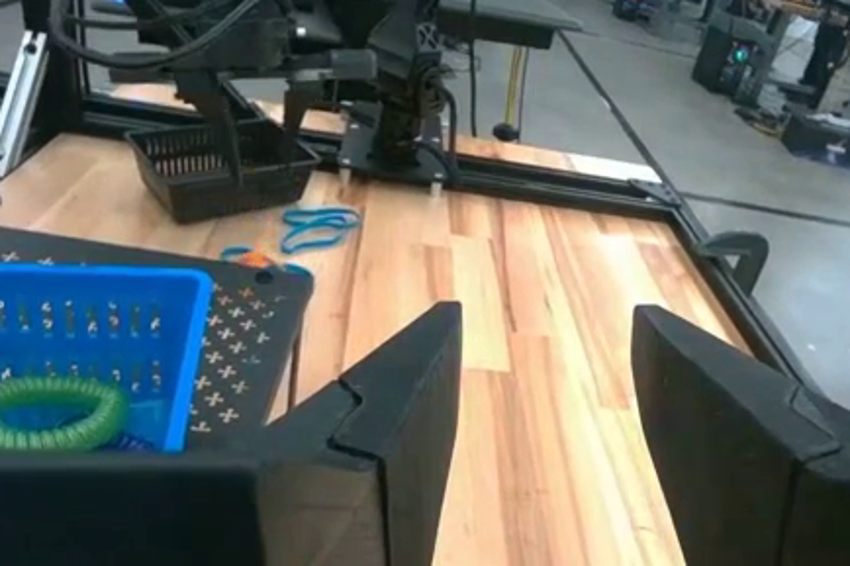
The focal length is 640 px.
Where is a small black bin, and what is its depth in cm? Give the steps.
Pixel: (202, 190)
Endpoints: (144, 179), (315, 160)
Apparent span = sqrt((315 - 144)^2 + (179 - 160)^2) = 172 px
Actual span ≈ 15.9 cm
Depth = focal length * actual span / apparent span = 640 * 15.9 / 172 = 59.2 cm
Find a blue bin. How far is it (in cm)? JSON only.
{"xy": [89, 322], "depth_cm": 23.6}
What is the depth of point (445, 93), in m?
0.75
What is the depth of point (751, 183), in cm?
360.0
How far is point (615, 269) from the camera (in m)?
0.71
